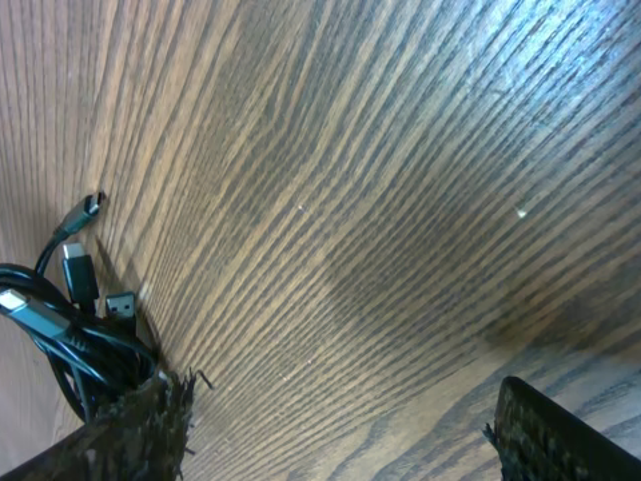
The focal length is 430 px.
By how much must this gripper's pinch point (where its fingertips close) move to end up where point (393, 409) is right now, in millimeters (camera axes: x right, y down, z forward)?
(18, 21, 46)

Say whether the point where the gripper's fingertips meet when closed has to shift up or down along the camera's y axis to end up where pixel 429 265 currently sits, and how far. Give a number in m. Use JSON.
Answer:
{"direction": "up", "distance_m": 0.028}

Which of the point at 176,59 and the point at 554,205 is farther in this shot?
the point at 176,59

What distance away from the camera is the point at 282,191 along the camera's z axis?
134 mm

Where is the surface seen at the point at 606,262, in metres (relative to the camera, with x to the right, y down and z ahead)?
(0.059, 0.005, 0.085)

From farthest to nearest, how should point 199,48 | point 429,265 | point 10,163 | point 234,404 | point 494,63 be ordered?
point 10,163
point 234,404
point 199,48
point 429,265
point 494,63

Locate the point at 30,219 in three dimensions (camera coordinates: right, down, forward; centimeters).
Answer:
(-17.5, -1.2, 27.2)

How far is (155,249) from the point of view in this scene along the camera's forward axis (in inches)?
7.62

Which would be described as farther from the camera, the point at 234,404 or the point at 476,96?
the point at 234,404

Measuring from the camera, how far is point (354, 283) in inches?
5.14

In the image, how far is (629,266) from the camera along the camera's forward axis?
83 millimetres

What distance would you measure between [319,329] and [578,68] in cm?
10.6

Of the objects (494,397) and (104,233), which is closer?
(494,397)

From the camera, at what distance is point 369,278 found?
126mm

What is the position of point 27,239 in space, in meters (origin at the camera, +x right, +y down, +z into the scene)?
(-0.187, 0.000, 0.289)

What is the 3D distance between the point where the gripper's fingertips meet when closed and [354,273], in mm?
42

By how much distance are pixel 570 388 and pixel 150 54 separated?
159 millimetres

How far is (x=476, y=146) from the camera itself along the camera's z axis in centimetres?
9.3

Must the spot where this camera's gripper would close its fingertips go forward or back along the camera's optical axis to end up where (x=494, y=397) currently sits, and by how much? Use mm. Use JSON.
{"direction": "forward", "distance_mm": 20}

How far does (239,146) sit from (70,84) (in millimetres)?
97

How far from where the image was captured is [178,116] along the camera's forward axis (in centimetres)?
15.1

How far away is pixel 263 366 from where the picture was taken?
7.00 inches

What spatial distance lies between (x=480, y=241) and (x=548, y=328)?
0.026m

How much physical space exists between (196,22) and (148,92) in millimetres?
38

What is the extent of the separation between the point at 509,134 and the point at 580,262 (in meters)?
0.031

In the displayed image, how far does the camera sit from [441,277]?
0.111m

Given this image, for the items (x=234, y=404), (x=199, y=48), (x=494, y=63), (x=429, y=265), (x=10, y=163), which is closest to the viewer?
(x=494, y=63)
